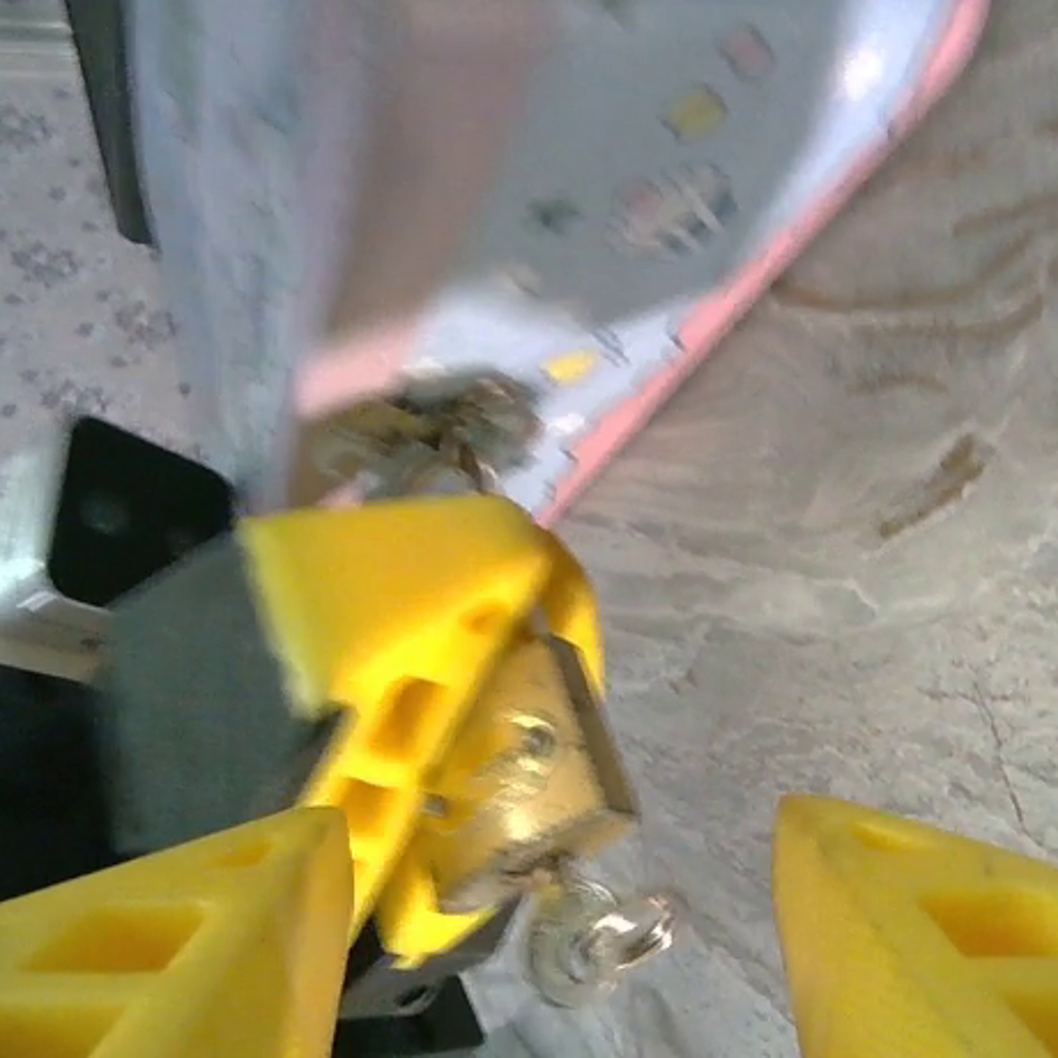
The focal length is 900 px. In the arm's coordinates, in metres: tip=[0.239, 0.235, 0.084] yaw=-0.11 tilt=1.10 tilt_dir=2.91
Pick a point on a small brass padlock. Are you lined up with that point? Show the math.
Small brass padlock: pixel (539, 785)
Going straight down, the gripper lands at: (1007, 680)
Offset right in the image ~ -0.017 m
Offset up in the image ~ -0.005 m
Image right, in the arm's axes = (cos(yaw), sin(yaw)) = (cos(-0.11), sin(-0.11)) = (0.994, -0.110)
Image up, in the arm's axes = (-sin(yaw), cos(yaw)) = (0.110, 0.994)
Move = offset right * image right + offset up * image up = -0.017 * (0.994, -0.110) + (-0.005) * (0.110, 0.994) = (-0.017, -0.003) m
Goal = tip + move = (0.239, 0.235) + (-0.017, -0.003) = (0.222, 0.232) m
Distance to move = sqrt((-0.017)**2 + (-0.003)**2) = 0.017 m
Lined up (within 0.02 m)? 0.017 < 0.02, so yes
